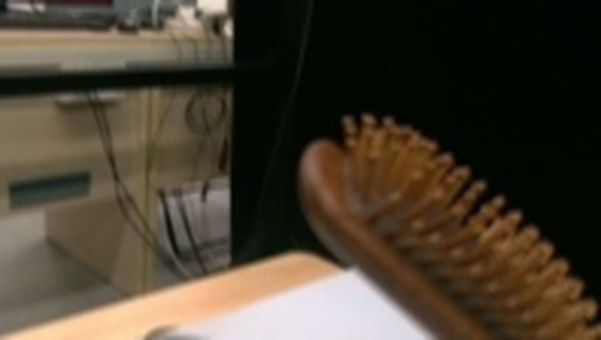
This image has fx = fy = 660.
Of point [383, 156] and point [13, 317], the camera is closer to point [383, 156].
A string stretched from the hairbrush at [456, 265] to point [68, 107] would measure 4.7ft.
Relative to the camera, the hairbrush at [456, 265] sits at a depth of 0.7ft.
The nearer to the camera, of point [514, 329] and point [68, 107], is point [514, 329].
